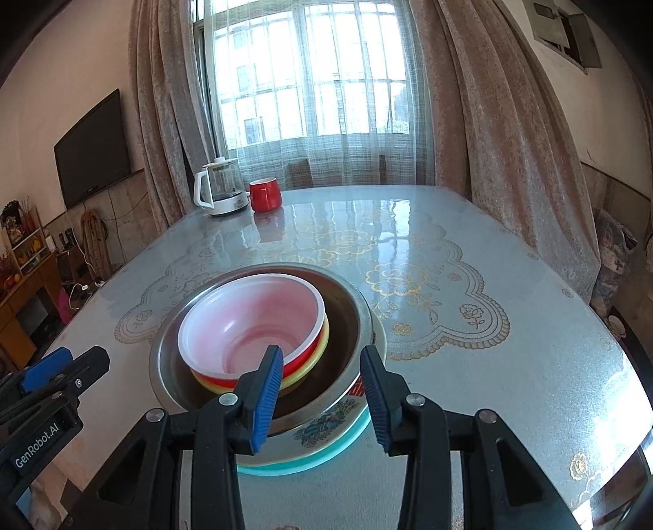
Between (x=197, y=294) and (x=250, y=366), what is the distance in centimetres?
8.6

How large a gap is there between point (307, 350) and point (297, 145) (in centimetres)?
115.1

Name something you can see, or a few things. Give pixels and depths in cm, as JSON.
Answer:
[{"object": "pink bowl", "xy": [249, 326], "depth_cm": 23.1}, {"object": "steel bowl", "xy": [347, 301], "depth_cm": 19.7}, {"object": "printed plate", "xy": [326, 424], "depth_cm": 13.8}]

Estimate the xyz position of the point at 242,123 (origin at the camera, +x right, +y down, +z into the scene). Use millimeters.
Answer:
(-390, -795, 1007)

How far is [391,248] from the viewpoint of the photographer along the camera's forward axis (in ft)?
1.385

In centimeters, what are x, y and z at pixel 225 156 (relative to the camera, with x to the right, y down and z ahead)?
(-46.8, -62.9, 104.7)

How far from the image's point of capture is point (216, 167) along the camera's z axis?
25.20 inches

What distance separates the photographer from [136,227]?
1.326 m

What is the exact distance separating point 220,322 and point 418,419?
191 millimetres

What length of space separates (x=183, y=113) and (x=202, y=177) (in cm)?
59.3

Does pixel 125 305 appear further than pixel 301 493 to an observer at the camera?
Yes

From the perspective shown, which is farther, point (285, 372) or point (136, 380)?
point (136, 380)

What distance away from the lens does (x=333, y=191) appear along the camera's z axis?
31.40 inches

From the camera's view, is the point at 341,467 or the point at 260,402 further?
the point at 341,467

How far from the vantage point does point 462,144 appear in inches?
31.01

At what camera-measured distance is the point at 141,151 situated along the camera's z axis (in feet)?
3.408

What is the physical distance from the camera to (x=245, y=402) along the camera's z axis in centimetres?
7.7

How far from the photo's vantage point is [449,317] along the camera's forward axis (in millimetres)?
267
